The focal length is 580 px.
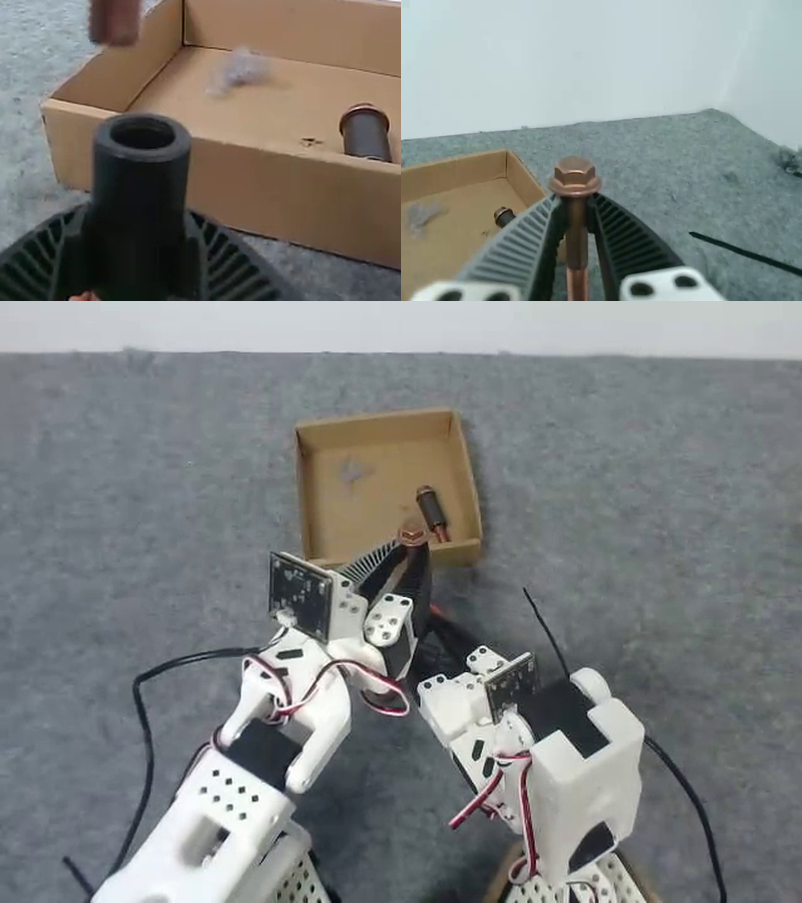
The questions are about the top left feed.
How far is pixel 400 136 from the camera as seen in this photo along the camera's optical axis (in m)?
0.275

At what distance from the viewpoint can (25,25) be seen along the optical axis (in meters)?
0.391

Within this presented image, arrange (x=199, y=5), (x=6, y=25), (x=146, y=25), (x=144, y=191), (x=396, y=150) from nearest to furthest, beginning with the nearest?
(x=144, y=191) → (x=396, y=150) → (x=146, y=25) → (x=199, y=5) → (x=6, y=25)

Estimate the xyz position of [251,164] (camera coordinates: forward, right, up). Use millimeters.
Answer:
(196, 17, -5)

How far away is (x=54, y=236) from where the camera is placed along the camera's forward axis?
11.0cm

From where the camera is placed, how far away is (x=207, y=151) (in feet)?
0.653

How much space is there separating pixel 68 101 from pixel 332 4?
155 millimetres

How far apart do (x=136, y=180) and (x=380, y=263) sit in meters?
0.126

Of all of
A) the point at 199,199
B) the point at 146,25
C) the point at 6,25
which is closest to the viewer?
the point at 199,199

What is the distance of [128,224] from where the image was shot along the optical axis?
0.110 meters

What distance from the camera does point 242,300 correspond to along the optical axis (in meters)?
0.095

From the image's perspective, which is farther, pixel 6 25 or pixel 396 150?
pixel 6 25

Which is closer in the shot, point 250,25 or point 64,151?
point 64,151

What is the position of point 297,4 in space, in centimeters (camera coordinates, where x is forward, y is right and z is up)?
(31.3, 5.3, 8.0)

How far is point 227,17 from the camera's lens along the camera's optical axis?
0.327 meters

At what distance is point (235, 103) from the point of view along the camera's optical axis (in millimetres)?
298

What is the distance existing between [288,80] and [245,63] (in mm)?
26

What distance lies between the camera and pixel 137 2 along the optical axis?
0.087 meters

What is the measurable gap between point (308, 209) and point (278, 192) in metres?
0.011

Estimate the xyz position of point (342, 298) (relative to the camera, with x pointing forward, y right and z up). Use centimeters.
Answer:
(19.3, 4.5, -4.7)

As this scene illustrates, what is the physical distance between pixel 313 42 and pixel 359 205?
153 mm

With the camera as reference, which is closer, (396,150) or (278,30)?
(396,150)

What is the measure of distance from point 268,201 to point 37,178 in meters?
0.104
